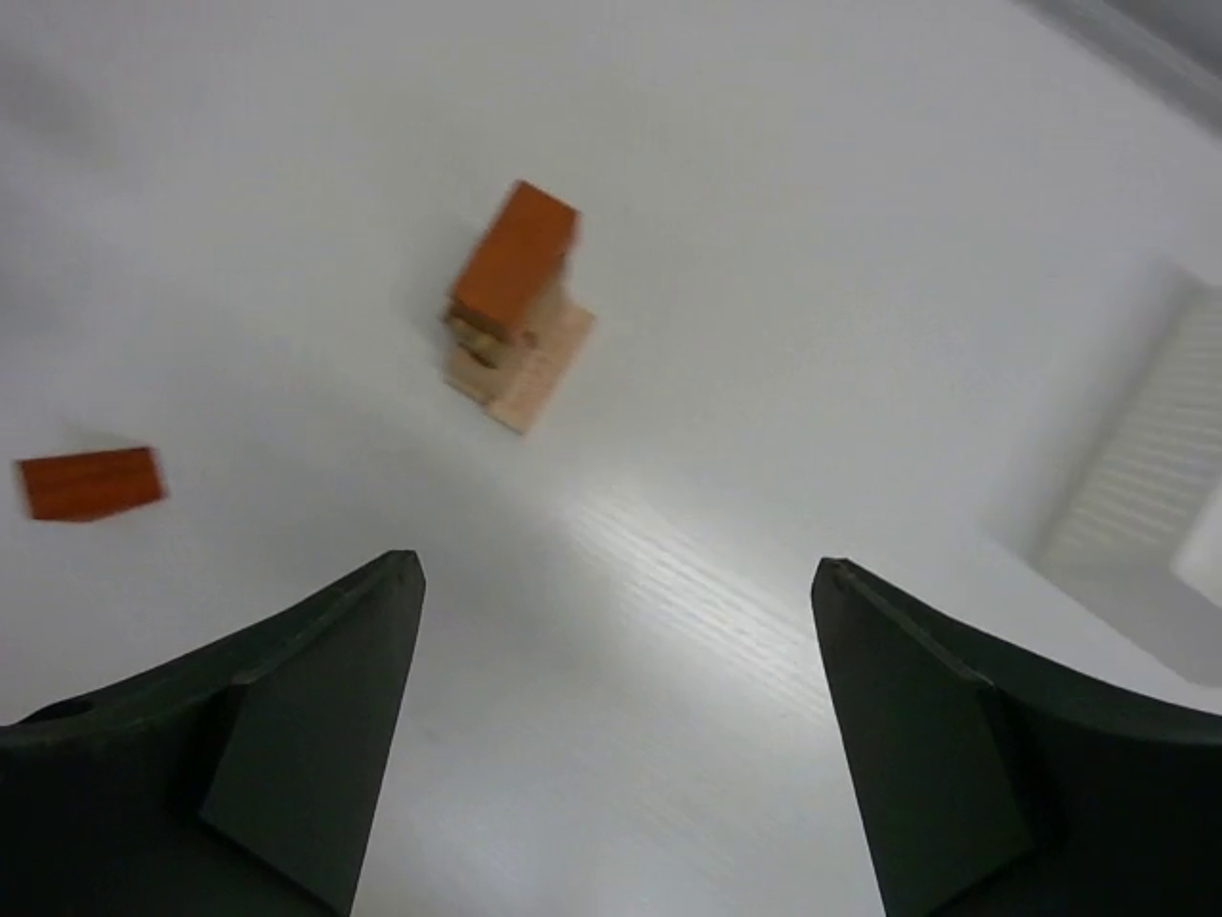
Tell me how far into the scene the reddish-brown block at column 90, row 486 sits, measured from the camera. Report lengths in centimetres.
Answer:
36.4 centimetres
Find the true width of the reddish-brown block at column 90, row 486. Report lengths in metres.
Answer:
0.033 metres
